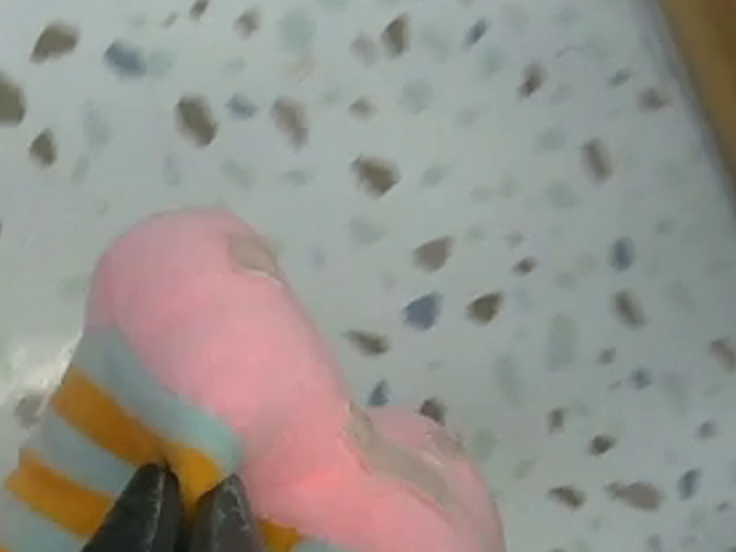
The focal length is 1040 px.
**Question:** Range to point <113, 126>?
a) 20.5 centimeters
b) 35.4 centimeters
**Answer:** b)

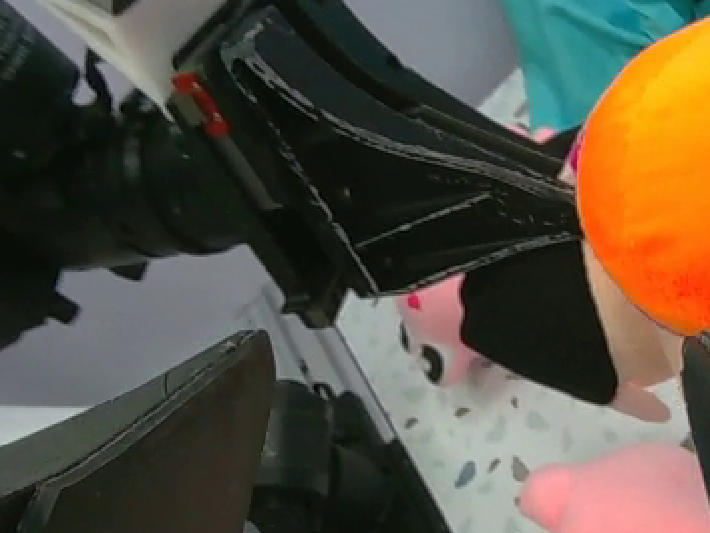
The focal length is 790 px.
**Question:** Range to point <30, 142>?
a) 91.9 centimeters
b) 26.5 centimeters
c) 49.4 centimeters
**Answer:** b)

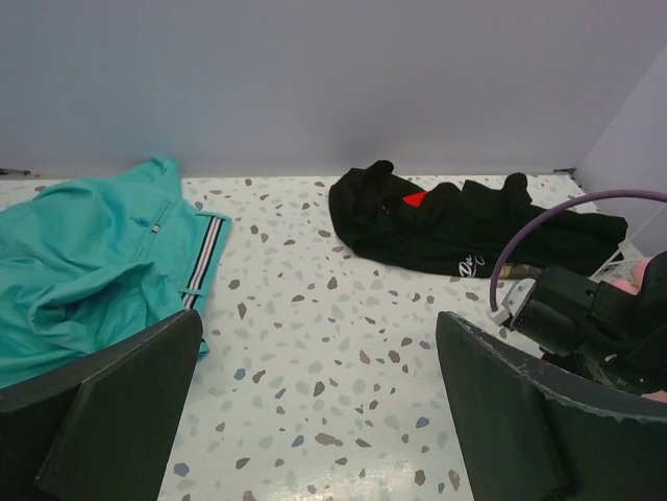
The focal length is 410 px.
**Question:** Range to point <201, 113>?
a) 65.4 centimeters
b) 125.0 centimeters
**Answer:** a)

